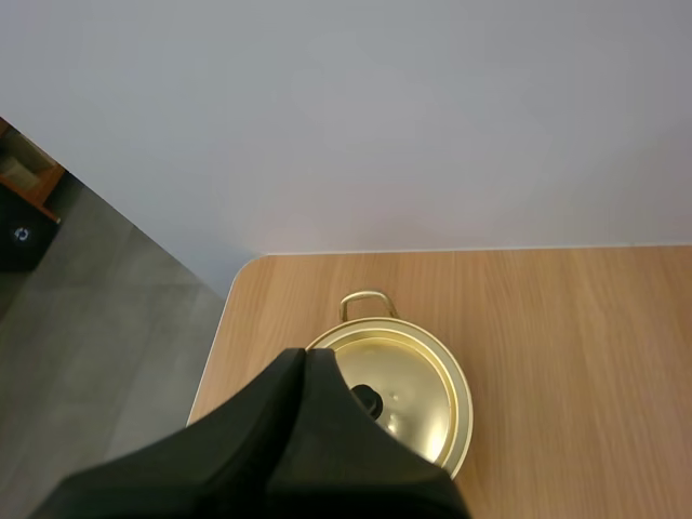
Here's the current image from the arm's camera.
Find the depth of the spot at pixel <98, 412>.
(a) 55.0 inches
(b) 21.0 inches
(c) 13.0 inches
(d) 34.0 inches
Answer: (a)
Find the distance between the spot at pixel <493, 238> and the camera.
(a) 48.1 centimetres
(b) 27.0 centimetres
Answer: (a)
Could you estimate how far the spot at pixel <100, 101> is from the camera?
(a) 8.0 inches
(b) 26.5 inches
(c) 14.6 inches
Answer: (c)
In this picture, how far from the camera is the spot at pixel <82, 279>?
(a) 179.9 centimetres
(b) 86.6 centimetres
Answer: (a)
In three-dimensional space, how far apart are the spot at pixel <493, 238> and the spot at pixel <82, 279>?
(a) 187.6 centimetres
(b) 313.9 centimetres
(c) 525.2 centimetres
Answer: (a)
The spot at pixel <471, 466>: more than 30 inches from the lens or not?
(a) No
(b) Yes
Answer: (a)
